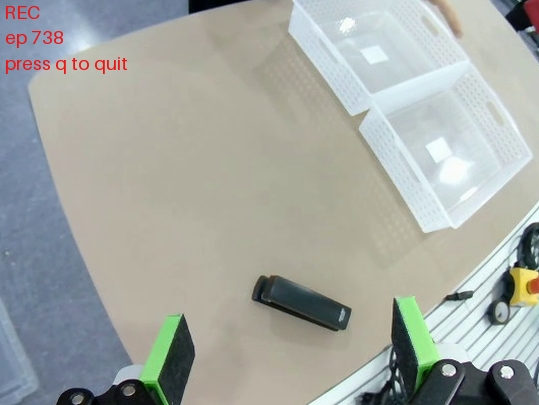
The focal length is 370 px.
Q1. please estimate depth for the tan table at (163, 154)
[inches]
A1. Around 18.7 inches.

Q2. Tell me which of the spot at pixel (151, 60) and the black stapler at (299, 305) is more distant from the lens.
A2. I think the spot at pixel (151, 60).

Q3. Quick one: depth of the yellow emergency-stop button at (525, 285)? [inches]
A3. Looks like 25.7 inches.

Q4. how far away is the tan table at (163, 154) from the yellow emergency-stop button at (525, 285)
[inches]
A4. Around 29.8 inches.

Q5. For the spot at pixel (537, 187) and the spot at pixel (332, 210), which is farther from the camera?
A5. My answer is the spot at pixel (537, 187).

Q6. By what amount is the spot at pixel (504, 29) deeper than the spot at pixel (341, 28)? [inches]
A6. by 7.8 inches

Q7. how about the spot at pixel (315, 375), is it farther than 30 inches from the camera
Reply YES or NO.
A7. NO.

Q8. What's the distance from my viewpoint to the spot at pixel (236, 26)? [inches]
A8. The depth is 22.7 inches.

